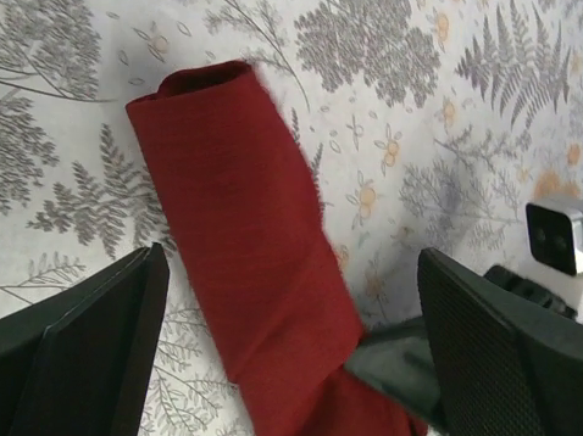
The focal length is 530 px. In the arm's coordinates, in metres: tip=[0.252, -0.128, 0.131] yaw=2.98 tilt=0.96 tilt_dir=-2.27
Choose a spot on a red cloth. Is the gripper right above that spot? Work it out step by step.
Red cloth: pixel (231, 174)
Where the gripper would land: (140, 206)
Error right in the picture ≈ 0.029 m
Error up in the picture ≈ 0.016 m
Picture right, in the arm's axes = (cos(yaw), sin(yaw)) = (cos(2.98), sin(2.98)) = (-0.987, 0.161)
Picture up, in the arm's axes = (-sin(yaw), cos(yaw)) = (-0.161, -0.987)
Move = error right · picture right + error up · picture up = 0.029 · (-0.987, 0.161) + 0.016 · (-0.161, -0.987) = (-0.031, -0.011) m
Target = tip + move = (0.252, -0.128) + (-0.031, -0.011) = (0.221, -0.139) m
Length of the move = √((-0.031)² + (-0.011)²) = 0.033 m
Lined up (within 0.02 m)? 0.033 ≥ 0.02, so no
